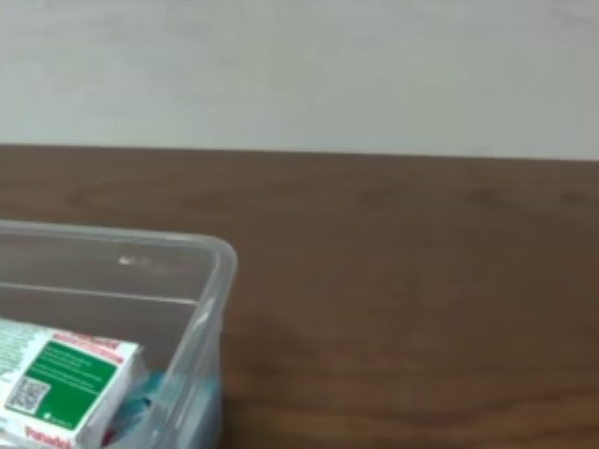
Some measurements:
Identify the one closer to the camera: pixel [421, 27] or pixel [158, 245]. Pixel [158, 245]
Between pixel [489, 130] and pixel [31, 306], what's the distance? 421 mm
What distance separates pixel [72, 158] from pixel [485, 115]? 370 mm
What depth does the camera see pixel [31, 306] at? 322 mm
More than 900 mm between the camera and pixel [489, 130]? No
How far into the scene is pixel [163, 33], counting from the camera? 576 mm
